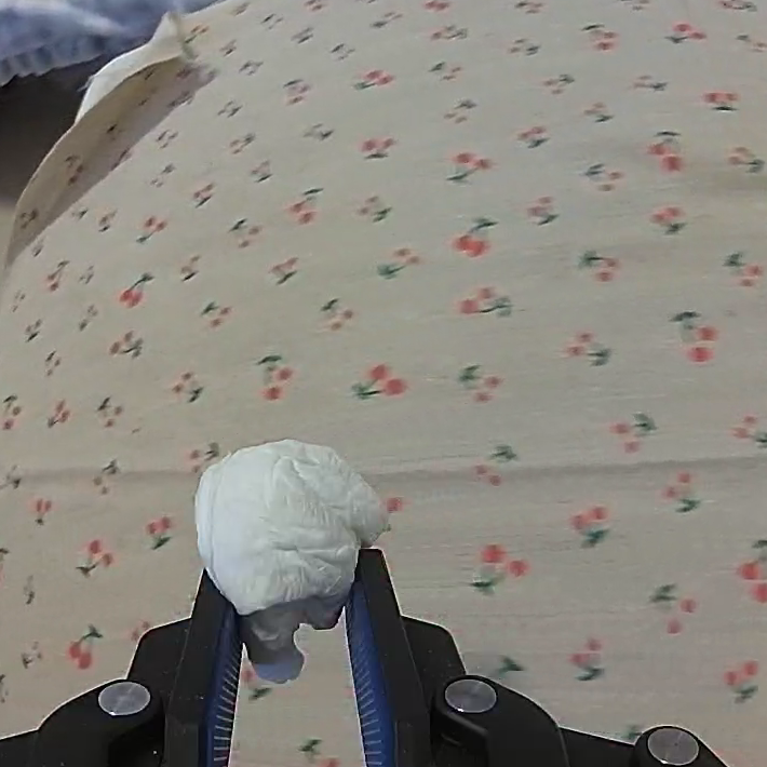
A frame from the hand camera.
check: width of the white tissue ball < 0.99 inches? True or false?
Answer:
False
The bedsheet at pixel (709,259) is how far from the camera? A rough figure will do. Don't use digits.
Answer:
Eight inches
